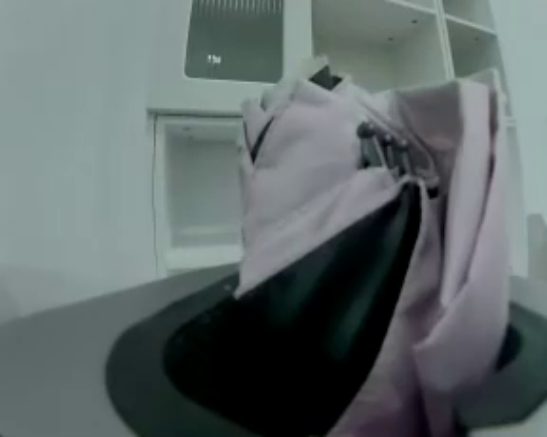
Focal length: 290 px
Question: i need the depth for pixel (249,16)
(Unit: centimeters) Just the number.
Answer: 44.8

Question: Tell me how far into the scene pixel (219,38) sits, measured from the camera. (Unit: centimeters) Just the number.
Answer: 44.6

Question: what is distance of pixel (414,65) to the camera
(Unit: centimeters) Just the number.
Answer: 66.3

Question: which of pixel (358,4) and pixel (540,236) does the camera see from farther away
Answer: pixel (540,236)

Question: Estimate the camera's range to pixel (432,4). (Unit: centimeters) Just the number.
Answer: 54.2

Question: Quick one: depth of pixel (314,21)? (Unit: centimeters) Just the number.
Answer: 62.5

